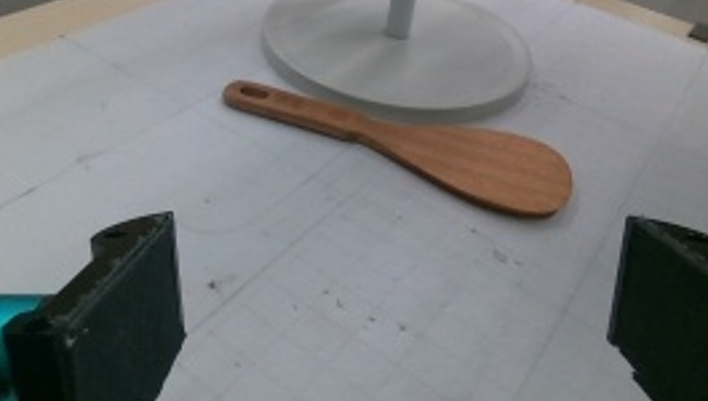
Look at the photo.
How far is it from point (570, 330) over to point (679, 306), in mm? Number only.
200
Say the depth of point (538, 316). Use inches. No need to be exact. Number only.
11
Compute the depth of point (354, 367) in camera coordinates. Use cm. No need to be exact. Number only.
24
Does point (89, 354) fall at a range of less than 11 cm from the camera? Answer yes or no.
Yes.
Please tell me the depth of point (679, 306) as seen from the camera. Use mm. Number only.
84
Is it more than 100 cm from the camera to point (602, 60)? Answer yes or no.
No.
